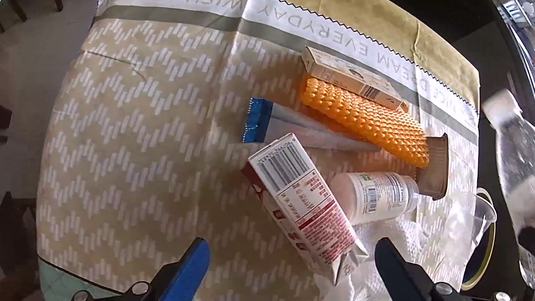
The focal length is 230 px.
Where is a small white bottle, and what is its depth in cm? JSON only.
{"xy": [376, 197], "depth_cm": 18.3}
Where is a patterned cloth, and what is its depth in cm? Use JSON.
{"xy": [141, 120], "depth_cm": 16.9}
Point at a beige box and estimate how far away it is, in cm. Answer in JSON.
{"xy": [350, 78], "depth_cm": 18.5}
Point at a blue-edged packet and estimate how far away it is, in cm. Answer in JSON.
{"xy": [263, 119], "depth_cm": 18.6}
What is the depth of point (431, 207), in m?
0.266
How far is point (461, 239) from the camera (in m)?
0.291
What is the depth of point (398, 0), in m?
1.045
